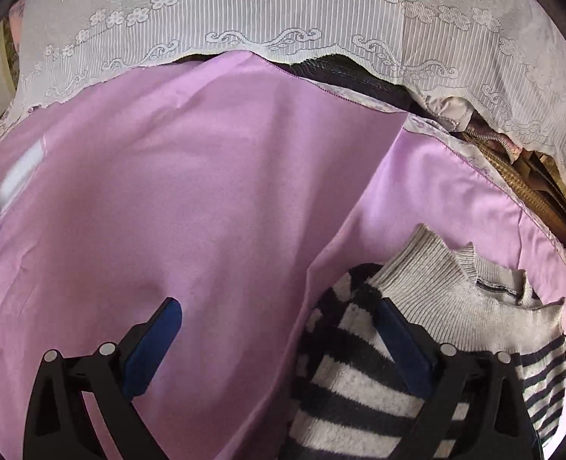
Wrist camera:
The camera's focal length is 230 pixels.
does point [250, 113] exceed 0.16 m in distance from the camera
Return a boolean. true
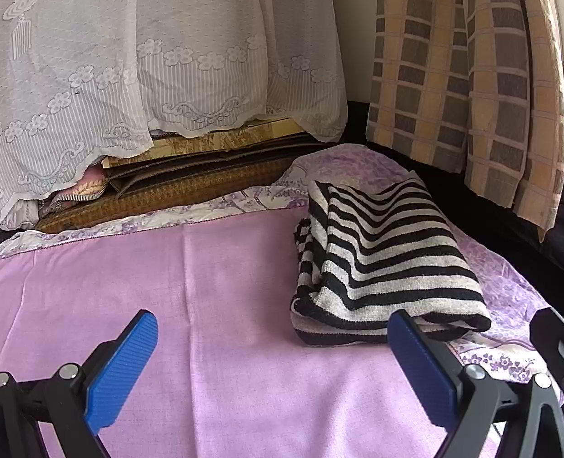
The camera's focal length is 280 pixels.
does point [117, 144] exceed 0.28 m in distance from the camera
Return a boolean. true
